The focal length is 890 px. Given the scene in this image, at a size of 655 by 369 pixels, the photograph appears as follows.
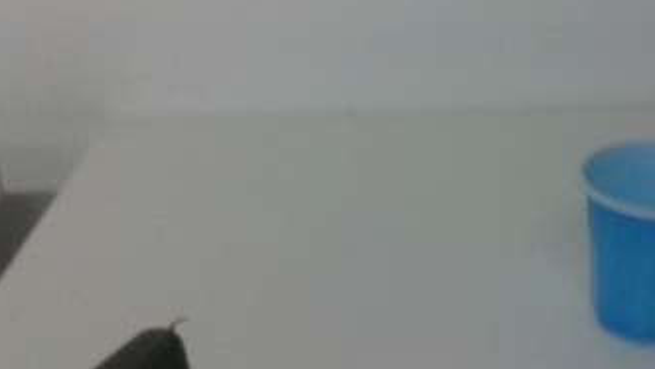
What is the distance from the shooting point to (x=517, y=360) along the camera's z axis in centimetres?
39.0

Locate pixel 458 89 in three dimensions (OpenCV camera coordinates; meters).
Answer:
(0.094, -0.068, 0.633)

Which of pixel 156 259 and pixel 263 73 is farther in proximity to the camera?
pixel 263 73

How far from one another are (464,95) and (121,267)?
0.27m

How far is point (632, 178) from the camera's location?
1.303ft

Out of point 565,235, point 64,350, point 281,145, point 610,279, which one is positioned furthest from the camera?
point 281,145

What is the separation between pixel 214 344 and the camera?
1.381ft

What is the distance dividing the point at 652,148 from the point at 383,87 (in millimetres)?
269

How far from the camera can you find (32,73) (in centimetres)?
65.8

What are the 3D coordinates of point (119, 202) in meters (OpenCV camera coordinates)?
(-0.122, 0.010, 0.553)

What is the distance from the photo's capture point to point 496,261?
0.46 meters

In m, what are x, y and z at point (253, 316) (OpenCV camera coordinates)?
(-0.035, 0.063, 0.437)

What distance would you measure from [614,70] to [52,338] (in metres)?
0.41

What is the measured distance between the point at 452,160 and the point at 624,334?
198 millimetres

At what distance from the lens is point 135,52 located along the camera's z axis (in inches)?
25.29

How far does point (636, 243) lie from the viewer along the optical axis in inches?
14.14

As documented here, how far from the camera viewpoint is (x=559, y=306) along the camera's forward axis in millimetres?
421

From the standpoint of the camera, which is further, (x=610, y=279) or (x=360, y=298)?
(x=360, y=298)

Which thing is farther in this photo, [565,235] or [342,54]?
[342,54]

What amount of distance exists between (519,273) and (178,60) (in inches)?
12.17

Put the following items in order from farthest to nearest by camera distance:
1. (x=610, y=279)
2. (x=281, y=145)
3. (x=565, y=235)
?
(x=281, y=145) → (x=565, y=235) → (x=610, y=279)

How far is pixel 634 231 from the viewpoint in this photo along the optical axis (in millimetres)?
357

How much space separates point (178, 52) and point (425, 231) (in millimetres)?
245
